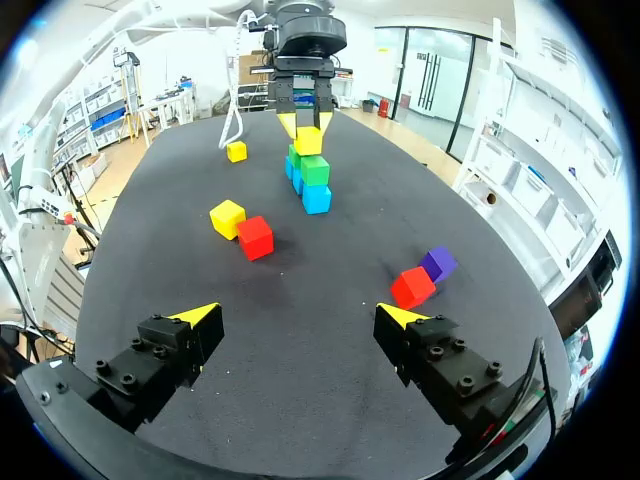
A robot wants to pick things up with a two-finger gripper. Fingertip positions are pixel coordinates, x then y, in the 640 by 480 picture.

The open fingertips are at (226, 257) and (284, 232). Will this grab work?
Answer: Yes

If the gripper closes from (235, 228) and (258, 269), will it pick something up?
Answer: No

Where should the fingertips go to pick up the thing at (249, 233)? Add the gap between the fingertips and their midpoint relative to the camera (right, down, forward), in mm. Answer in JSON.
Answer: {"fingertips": [[232, 251], [277, 235]], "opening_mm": 53, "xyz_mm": [-56, 11, 224]}

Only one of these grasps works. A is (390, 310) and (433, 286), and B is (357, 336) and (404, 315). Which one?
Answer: A

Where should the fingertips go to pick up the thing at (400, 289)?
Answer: [[399, 270], [420, 317]]

